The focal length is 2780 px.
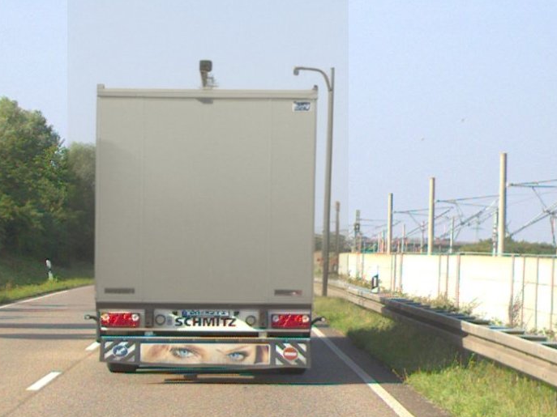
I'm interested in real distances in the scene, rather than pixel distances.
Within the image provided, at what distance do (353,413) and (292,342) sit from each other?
5168 millimetres

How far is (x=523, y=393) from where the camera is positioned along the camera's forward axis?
25.7 m

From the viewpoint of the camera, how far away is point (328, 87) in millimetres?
29905

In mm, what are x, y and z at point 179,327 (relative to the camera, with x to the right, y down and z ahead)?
(-1072, 1277, 30015)

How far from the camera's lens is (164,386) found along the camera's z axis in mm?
28911

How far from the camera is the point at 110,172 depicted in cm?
2949

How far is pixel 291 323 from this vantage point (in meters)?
30.1

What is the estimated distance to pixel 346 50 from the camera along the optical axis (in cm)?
2994

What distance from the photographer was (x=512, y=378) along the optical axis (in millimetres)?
28399

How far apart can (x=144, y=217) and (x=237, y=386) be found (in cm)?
223

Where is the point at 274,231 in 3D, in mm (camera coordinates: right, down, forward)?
(-46, 256, 29971)

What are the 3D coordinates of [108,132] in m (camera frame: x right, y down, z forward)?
(-1.83, -0.81, 29.80)

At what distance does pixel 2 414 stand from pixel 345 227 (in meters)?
6.64

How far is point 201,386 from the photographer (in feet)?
94.7

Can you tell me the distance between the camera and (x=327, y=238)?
29887 mm
